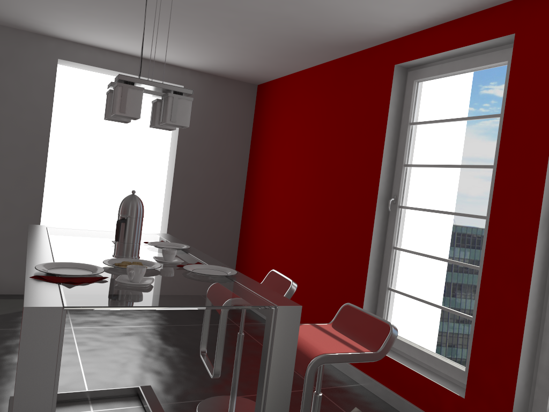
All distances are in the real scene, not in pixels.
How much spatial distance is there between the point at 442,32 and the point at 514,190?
1234mm

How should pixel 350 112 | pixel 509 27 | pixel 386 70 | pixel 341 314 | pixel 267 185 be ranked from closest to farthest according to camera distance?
pixel 341 314 < pixel 509 27 < pixel 386 70 < pixel 350 112 < pixel 267 185

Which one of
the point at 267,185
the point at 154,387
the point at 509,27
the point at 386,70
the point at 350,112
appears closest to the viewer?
the point at 509,27

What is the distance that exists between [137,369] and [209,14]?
263 centimetres

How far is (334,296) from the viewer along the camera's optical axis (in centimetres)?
397

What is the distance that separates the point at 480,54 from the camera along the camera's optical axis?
3.04 m

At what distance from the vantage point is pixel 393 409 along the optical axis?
318cm

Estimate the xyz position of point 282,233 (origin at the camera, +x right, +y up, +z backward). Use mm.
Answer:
(85, -283, -4866)

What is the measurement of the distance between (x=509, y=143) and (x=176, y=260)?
1.92 m

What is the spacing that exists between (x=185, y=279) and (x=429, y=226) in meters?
2.09

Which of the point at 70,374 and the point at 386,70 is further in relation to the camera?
the point at 386,70

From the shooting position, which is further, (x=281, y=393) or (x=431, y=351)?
(x=431, y=351)

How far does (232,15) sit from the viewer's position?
3.52 m

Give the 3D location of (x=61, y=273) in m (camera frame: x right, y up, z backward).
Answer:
(-0.70, -0.22, -1.56)

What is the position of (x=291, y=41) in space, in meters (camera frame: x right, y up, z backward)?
(0.14, 1.36, -3.95)

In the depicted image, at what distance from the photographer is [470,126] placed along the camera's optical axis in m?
3.05

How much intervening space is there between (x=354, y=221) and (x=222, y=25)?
6.17ft

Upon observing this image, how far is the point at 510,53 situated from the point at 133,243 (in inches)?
94.5

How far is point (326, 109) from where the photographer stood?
14.3 feet

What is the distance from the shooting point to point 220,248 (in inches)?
226

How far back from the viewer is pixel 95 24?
416cm

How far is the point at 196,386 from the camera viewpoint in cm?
317
